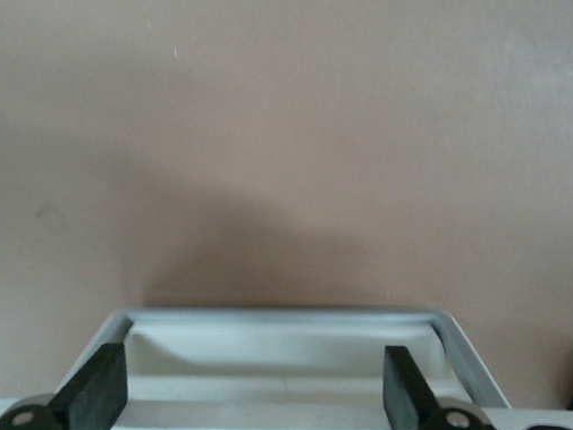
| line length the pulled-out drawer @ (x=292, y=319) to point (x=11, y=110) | 280 millimeters |
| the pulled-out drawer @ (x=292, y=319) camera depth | 368 millimeters |
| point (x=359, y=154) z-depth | 337 millimeters |
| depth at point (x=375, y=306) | 378 millimeters |
